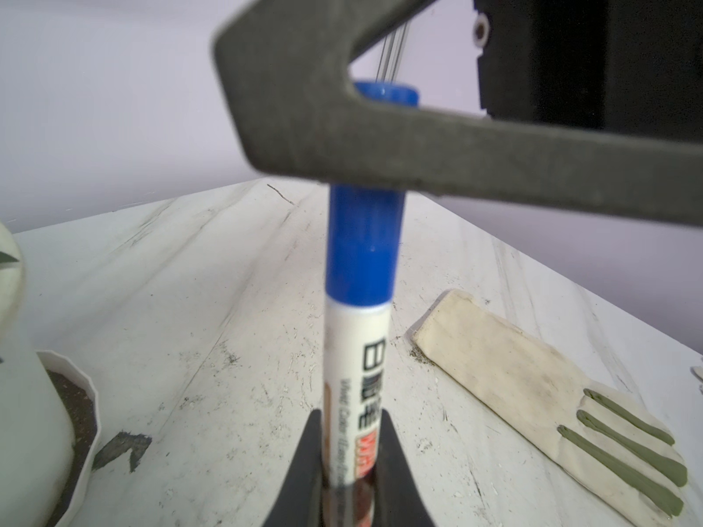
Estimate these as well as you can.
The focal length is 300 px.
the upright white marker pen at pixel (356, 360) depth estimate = 54 mm
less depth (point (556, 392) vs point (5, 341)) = point (5, 341)
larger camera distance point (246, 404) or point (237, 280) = point (237, 280)
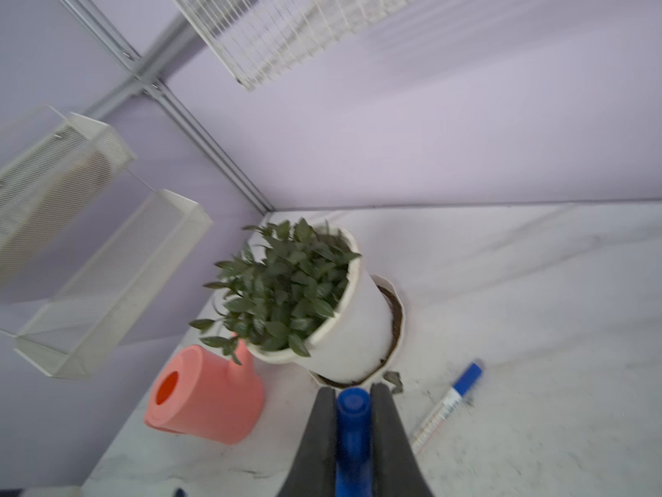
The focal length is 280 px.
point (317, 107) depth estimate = 466 mm
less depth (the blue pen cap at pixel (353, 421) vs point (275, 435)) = the blue pen cap at pixel (353, 421)
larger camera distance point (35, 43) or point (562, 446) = point (35, 43)
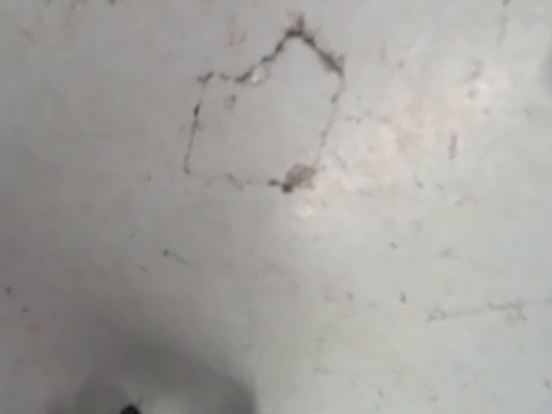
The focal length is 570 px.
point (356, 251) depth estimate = 92 mm
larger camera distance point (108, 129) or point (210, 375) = point (210, 375)
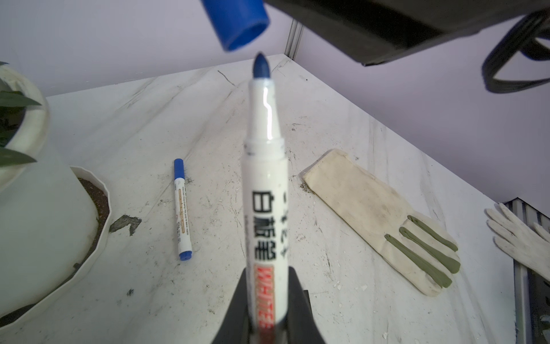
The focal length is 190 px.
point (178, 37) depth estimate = 420 mm
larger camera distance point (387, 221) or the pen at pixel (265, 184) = point (387, 221)
